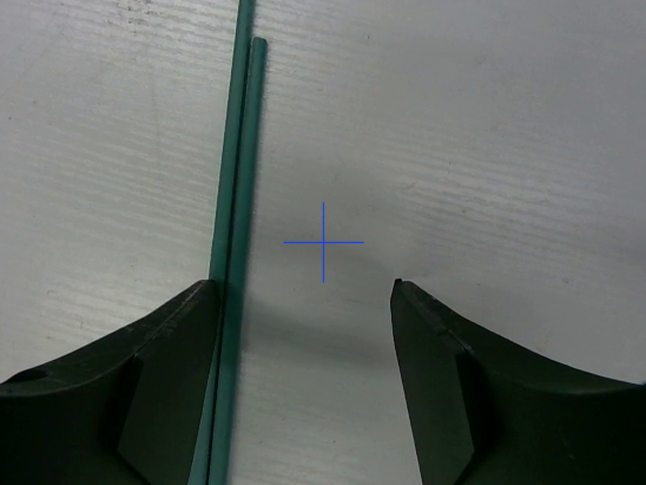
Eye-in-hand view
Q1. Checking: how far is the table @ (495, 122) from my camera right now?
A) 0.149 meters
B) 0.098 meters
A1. A

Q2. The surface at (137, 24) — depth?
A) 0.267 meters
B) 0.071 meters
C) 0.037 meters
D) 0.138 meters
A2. D

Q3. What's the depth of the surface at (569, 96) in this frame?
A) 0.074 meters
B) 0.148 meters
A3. B

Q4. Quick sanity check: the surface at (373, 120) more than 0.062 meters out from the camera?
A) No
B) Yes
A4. B

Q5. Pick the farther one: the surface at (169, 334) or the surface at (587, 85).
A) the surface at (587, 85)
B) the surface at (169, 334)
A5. A

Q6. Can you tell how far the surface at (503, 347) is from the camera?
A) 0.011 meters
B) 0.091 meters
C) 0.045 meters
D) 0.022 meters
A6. B

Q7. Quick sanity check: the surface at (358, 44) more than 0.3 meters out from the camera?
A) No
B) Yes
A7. A

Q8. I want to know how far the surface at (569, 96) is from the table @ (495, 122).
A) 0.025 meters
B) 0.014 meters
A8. A

